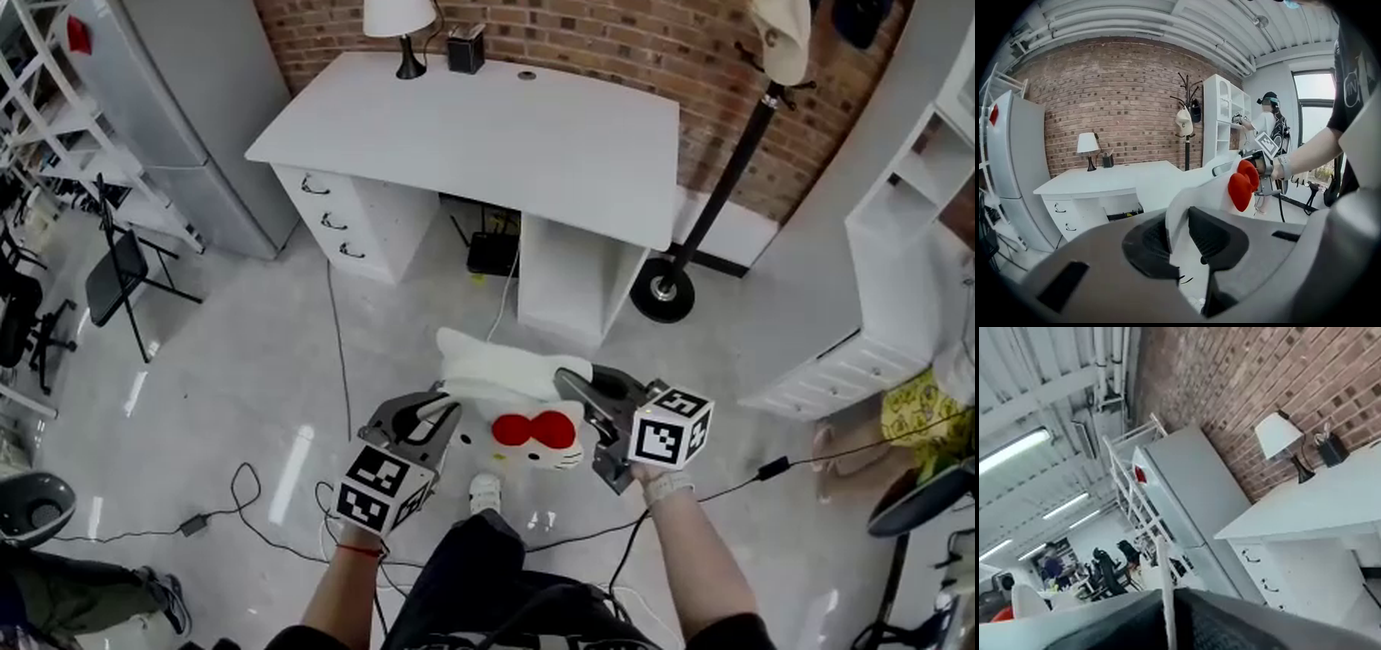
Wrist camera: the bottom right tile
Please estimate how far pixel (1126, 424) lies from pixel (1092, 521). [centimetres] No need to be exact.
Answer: Estimated: 244cm.
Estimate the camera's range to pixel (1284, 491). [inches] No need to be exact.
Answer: 45in from the camera.
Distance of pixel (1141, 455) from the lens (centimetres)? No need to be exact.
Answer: Close to 152cm.
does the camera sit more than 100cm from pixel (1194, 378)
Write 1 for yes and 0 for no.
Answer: 1
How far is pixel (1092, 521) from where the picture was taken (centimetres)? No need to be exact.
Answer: Roughly 447cm.
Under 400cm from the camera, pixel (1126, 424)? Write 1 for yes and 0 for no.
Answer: 1
